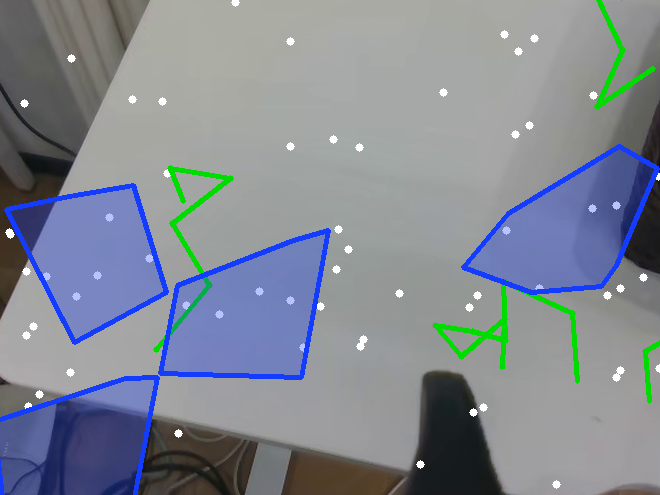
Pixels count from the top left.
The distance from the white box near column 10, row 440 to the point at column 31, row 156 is 566 millimetres.
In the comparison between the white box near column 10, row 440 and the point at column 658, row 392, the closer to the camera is the point at column 658, row 392.
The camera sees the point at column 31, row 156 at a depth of 1423 millimetres.
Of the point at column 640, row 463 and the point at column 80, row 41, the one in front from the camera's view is the point at column 640, row 463.
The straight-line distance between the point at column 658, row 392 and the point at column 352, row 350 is 211 millimetres.
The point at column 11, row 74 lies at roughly 1189 millimetres from the camera.
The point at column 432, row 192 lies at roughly 547 millimetres from the camera.
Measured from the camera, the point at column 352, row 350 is 487 millimetres away.
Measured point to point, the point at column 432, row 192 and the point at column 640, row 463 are 242 millimetres apart.
